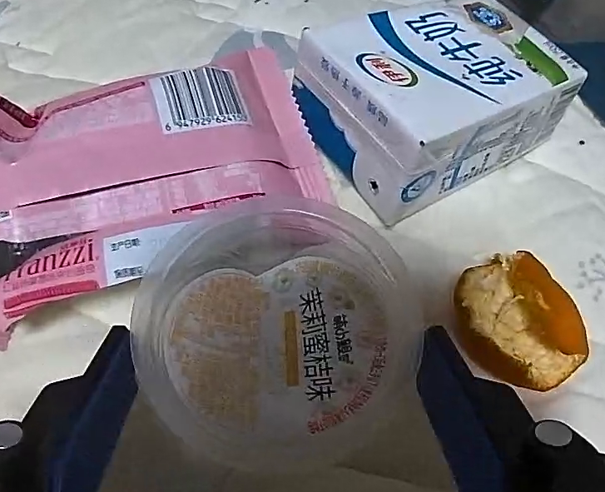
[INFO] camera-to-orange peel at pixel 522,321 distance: 14.5 cm
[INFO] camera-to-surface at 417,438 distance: 13.9 cm
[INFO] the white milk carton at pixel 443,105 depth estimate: 15.1 cm
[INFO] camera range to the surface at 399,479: 13.1 cm
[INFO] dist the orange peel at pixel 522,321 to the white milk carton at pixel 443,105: 7.1 cm
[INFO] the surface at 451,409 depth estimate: 9.6 cm
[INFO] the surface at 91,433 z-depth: 8.4 cm
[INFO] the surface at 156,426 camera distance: 13.1 cm
